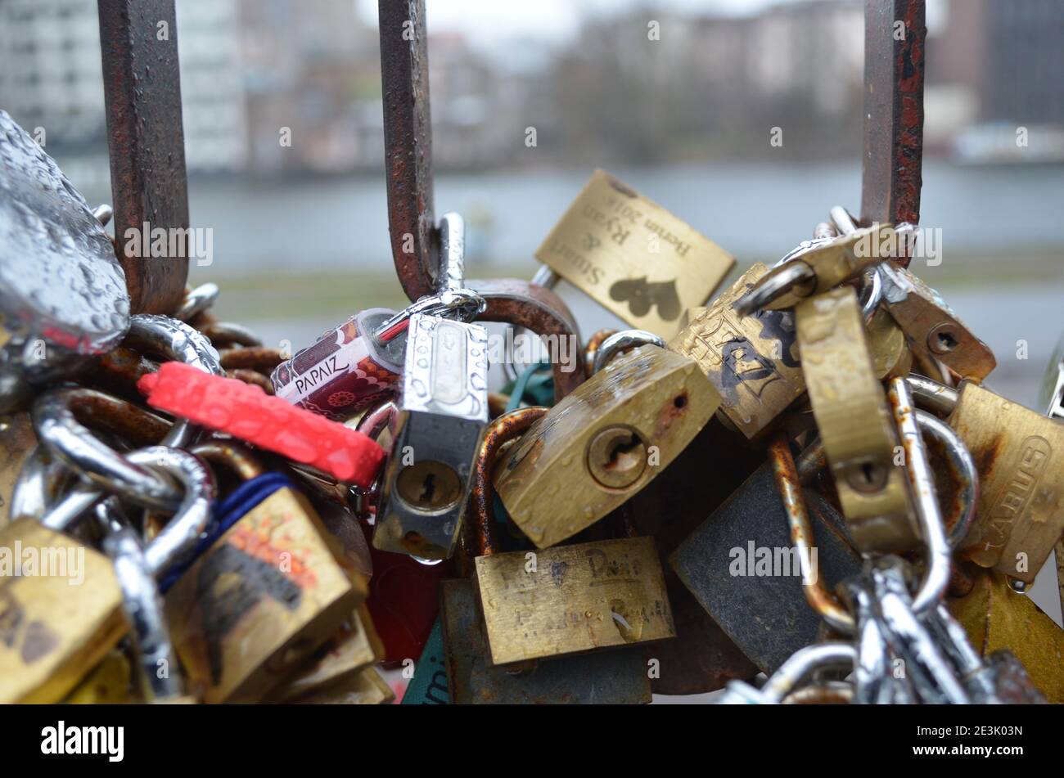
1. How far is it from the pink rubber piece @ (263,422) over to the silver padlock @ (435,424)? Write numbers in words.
Four centimetres
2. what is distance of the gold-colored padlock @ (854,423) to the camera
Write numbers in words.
Twenty-six centimetres
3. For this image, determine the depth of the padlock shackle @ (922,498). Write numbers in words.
Twenty-eight centimetres
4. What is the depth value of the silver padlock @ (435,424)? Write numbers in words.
Twenty-eight centimetres
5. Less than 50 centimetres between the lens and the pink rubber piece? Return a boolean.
True
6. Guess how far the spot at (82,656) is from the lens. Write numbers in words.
Twenty-five centimetres
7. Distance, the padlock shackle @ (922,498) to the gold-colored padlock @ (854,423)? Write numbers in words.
Three centimetres
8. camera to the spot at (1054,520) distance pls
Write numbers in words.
Thirty-one centimetres
